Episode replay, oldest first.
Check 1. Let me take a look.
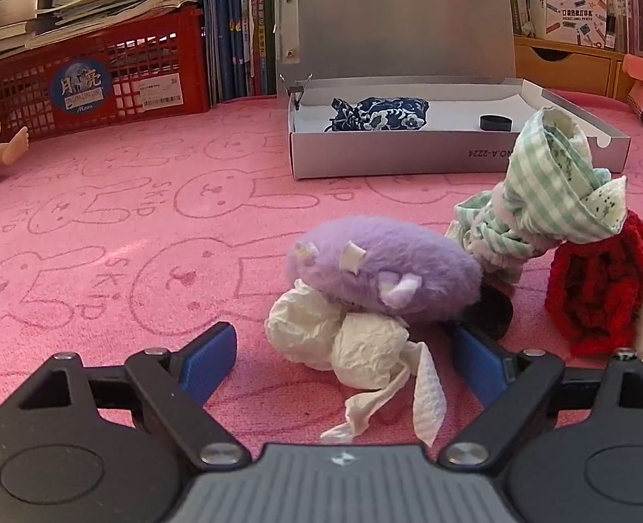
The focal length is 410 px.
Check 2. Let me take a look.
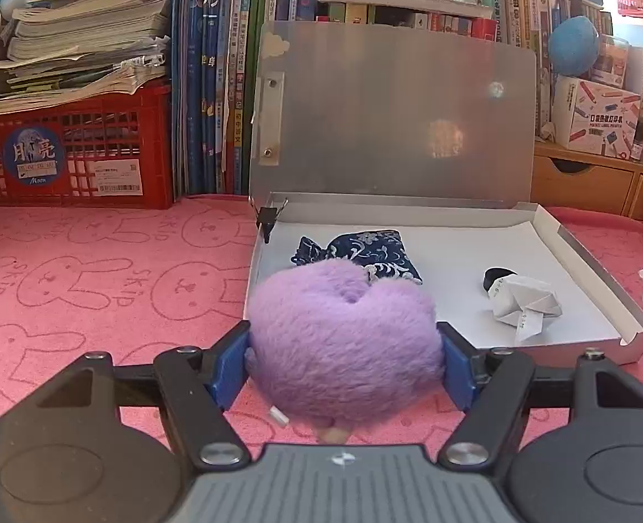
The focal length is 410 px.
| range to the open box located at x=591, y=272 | 323 mm |
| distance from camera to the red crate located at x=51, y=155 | 411 mm |
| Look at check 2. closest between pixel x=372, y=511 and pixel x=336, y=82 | pixel x=372, y=511 |
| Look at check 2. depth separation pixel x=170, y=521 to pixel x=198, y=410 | 28 mm |
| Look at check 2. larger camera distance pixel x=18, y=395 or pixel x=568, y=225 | pixel x=568, y=225 |
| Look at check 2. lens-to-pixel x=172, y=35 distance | 375 mm |
